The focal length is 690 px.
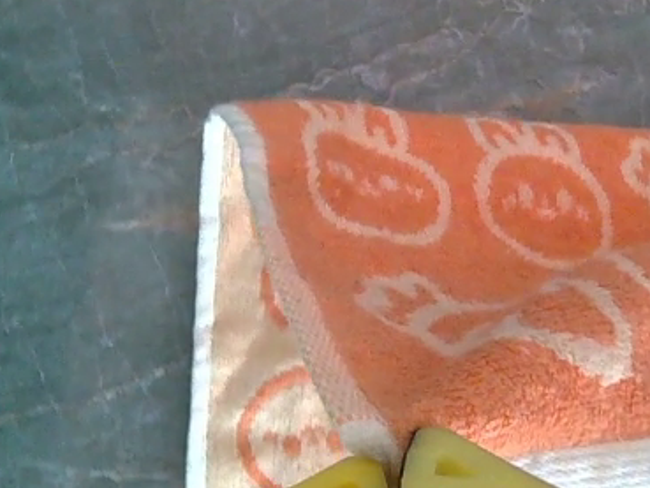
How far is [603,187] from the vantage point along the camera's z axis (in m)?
0.224

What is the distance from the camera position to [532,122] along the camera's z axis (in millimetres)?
231

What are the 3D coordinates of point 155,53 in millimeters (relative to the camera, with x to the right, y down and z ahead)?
(-55, -63, 231)

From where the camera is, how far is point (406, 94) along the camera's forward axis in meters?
0.244

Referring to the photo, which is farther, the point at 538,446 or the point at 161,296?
the point at 161,296

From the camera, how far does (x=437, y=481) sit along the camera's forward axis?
79 mm

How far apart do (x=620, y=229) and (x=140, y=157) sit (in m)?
0.158

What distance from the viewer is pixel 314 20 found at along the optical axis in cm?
23.9

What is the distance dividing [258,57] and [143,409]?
12.2 cm

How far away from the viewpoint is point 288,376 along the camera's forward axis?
0.751 feet

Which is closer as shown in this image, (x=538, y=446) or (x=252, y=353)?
(x=538, y=446)

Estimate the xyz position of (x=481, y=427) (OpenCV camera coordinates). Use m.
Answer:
(0.025, 0.029, 0.110)

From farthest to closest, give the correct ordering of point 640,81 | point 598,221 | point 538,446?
point 640,81
point 598,221
point 538,446

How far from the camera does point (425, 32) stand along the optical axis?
246mm

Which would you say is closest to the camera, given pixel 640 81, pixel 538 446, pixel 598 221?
pixel 538 446

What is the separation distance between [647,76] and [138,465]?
23.3 centimetres

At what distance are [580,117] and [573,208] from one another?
0.057 metres

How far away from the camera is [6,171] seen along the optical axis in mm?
224

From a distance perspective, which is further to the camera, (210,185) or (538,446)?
(210,185)

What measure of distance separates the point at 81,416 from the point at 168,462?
31mm

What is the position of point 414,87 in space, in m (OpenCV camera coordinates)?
(0.032, -0.056, 0.245)

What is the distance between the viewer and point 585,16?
256mm

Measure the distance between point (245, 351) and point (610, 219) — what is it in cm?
12.6
